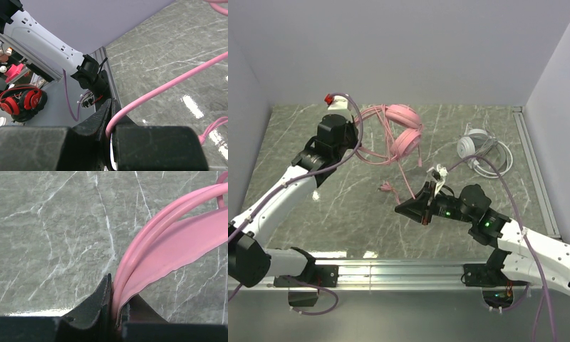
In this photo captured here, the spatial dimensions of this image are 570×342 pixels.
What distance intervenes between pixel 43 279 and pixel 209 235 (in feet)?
1.170

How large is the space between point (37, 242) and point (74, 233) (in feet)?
0.240

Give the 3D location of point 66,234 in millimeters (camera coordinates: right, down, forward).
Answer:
(-96, -45, 433)

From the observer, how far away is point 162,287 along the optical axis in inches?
16.33

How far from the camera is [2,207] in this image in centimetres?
44.0

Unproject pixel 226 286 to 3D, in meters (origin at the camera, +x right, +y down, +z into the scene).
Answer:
(0.243, 0.064, 0.429)

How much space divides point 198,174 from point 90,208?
0.299 metres

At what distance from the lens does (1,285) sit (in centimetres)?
38.8

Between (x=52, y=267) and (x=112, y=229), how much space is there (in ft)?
0.476

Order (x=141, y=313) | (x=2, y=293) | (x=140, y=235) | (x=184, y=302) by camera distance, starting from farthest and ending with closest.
(x=184, y=302)
(x=2, y=293)
(x=140, y=235)
(x=141, y=313)

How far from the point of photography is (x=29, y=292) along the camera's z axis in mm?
388

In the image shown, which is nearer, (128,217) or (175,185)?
(128,217)

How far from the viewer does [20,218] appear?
0.435 m

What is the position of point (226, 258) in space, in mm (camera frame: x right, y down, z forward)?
(255, 4, 452)

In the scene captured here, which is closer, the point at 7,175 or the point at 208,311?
the point at 208,311

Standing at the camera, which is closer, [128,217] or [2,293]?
[2,293]

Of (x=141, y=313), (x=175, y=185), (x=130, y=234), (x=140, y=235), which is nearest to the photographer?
(x=141, y=313)

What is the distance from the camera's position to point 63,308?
1.261ft

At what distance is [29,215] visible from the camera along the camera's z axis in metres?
0.440

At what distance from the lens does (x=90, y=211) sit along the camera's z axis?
45.7 centimetres

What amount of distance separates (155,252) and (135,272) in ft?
0.046

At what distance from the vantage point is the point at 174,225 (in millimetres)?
109

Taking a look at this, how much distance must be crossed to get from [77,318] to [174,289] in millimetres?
368
